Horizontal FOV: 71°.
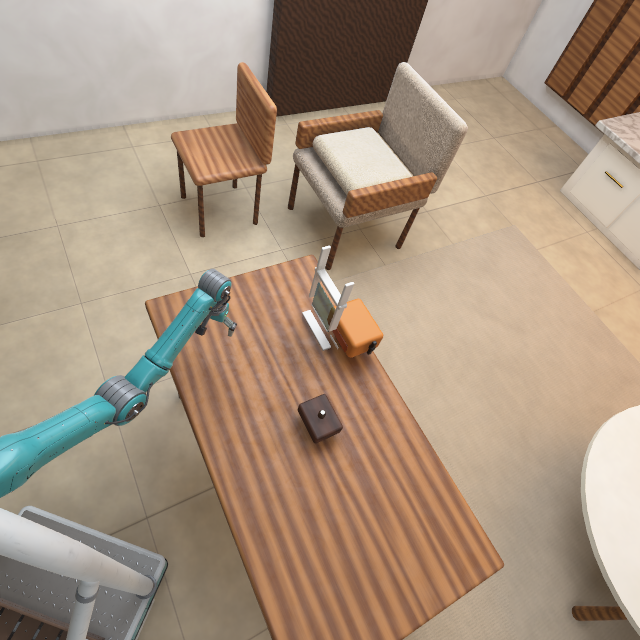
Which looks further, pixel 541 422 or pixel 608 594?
pixel 541 422

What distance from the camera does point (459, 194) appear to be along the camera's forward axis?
355.1 centimetres

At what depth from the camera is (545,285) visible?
3.143m

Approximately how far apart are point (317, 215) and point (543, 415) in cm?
189.6

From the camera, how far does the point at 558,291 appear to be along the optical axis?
313.4cm

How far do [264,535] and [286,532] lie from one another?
0.208 feet

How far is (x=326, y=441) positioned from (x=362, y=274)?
5.256 feet

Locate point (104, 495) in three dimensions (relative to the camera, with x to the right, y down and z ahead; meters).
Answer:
(-0.938, 0.764, 1.966)

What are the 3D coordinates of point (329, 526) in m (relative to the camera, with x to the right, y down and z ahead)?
(0.028, 0.609, 1.331)

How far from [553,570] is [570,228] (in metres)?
2.551

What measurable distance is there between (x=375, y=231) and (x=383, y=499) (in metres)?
2.121

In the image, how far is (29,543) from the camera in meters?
0.706

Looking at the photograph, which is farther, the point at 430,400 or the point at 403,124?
the point at 403,124

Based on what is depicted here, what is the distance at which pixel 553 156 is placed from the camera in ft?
13.446

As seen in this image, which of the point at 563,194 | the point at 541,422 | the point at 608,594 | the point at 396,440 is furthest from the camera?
the point at 563,194

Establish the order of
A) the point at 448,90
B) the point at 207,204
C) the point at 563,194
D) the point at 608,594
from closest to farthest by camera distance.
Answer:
1. the point at 608,594
2. the point at 207,204
3. the point at 563,194
4. the point at 448,90

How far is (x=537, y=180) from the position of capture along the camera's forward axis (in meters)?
3.848

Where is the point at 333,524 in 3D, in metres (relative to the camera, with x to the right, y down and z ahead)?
(0.040, 0.605, 1.336)

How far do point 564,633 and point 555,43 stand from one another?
4.653 meters

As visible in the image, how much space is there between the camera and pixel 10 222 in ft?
8.682

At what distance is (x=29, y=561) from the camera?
2.354 feet

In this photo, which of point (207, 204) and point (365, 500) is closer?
point (365, 500)

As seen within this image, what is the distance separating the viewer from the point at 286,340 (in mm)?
1646
